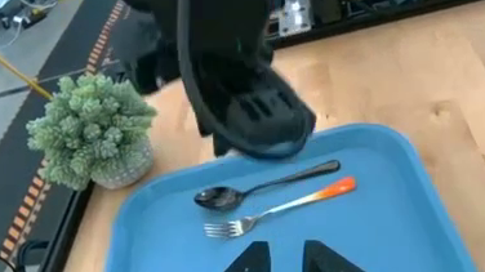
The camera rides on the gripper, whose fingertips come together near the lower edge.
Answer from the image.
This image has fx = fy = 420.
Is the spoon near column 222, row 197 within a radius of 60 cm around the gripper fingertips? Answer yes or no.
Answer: Yes
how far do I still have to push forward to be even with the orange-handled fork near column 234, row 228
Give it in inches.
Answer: 12.7
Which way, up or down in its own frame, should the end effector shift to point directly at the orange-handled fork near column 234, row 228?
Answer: down
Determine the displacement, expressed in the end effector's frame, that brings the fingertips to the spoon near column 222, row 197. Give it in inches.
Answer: left: 1.6 / down: 4.4 / forward: 13.8
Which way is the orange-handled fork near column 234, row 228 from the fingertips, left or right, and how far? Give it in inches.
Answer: left: 1.0
